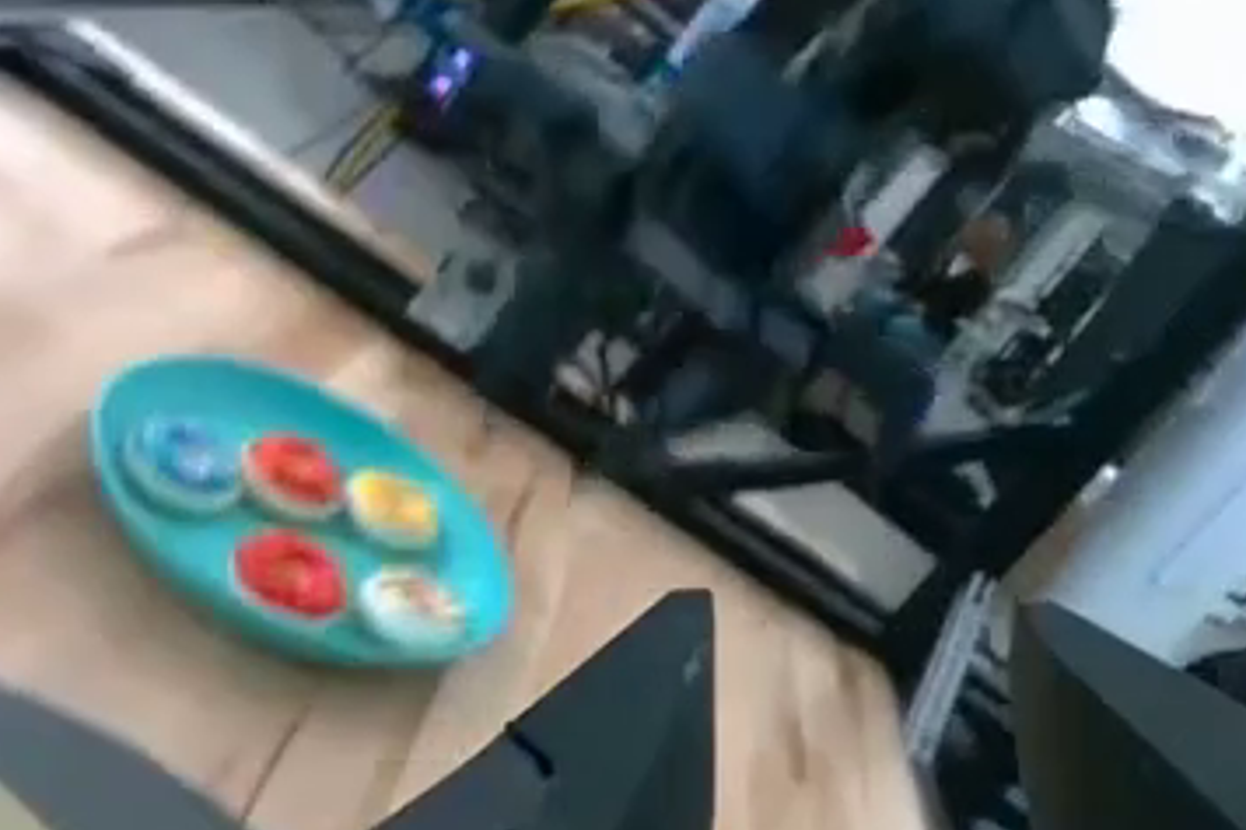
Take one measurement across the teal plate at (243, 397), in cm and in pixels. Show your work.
Real size ~ 18.5 cm
Edges: (100, 401), (494, 637)
Size in pixels = sqrt((494 - 100)**2 + (637 - 401)**2) = 459 px
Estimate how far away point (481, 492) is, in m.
0.634
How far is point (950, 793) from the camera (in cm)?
84.5
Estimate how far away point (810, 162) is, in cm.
38.1
